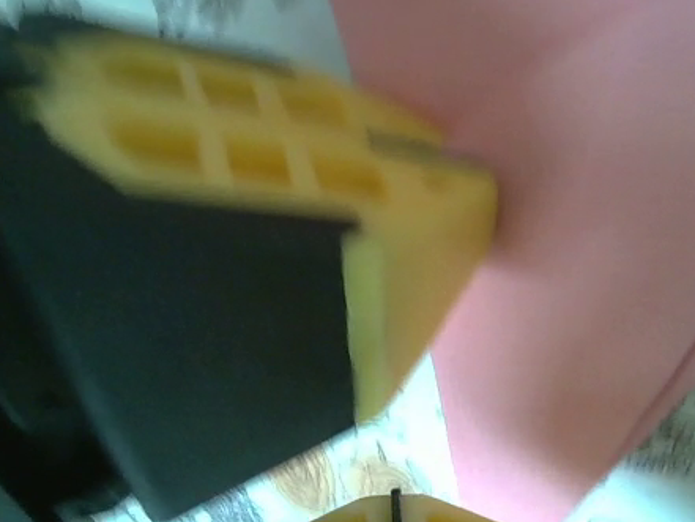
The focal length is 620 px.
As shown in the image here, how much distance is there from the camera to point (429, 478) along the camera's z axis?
132 mm

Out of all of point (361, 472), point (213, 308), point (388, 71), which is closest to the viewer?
point (213, 308)

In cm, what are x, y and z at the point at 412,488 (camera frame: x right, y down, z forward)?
(1.5, 5.1, 13.7)

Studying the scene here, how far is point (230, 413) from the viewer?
0.08 m

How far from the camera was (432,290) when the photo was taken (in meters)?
0.09

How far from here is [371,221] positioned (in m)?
0.07

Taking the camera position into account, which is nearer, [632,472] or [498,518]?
[632,472]

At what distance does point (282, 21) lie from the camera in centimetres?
13.3

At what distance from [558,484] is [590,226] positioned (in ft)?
0.15

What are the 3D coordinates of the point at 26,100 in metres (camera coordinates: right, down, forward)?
(-0.035, -0.018, 0.070)

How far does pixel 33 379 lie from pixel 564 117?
0.257 feet

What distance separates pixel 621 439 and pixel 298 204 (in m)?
0.06

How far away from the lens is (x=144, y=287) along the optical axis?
0.203 feet

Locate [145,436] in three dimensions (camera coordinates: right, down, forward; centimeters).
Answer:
(-2.4, 2.1, 7.5)

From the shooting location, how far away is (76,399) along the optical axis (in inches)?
2.79

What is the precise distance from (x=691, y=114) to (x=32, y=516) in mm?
105

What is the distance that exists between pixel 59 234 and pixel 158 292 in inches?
0.43

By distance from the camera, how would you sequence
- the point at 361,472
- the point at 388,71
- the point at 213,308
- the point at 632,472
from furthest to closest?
the point at 361,472
the point at 388,71
the point at 632,472
the point at 213,308

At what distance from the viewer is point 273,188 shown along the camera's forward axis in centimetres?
7.1

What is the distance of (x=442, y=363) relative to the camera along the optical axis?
120mm

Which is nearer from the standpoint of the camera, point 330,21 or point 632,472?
point 632,472

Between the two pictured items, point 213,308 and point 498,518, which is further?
point 498,518
